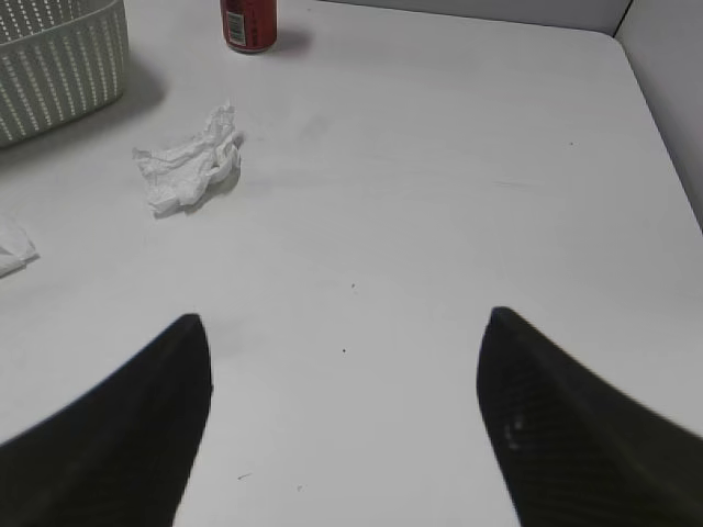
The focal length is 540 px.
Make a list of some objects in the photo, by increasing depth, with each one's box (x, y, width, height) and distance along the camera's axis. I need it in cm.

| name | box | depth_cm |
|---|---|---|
| crumpled white tissue | [0, 215, 37, 62] | 38.3 |
| crumpled white tissue | [133, 102, 106, 113] | 43.4 |
| gray plastic basket | [0, 0, 129, 147] | 43.4 |
| red can | [221, 0, 56, 53] | 54.8 |

